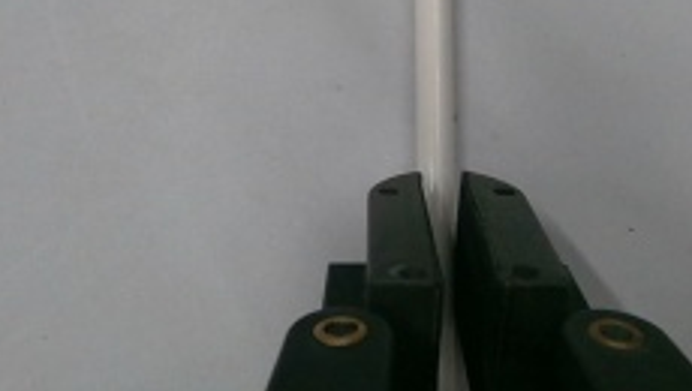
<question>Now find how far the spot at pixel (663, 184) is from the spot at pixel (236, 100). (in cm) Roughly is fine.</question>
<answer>8 cm</answer>
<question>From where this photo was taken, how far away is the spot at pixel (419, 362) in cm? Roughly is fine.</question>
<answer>7 cm</answer>
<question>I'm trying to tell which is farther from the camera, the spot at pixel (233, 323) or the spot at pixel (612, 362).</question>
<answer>the spot at pixel (233, 323)</answer>
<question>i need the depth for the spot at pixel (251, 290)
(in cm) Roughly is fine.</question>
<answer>11 cm</answer>
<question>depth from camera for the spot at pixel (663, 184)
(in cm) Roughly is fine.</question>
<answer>11 cm</answer>
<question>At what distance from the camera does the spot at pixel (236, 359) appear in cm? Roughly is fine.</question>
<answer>11 cm</answer>
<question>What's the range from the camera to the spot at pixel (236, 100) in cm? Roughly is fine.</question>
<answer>12 cm</answer>
